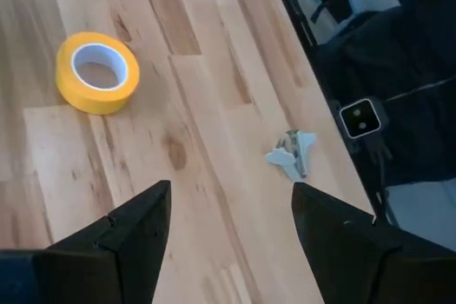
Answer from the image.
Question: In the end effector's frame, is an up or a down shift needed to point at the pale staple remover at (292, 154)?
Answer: Down

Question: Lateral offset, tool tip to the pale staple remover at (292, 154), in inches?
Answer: Right by 3.1 in

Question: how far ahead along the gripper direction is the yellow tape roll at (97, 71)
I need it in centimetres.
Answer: 15.6 cm

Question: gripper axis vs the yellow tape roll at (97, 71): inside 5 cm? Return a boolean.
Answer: False

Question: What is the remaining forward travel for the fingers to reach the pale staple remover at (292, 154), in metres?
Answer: 0.198 m

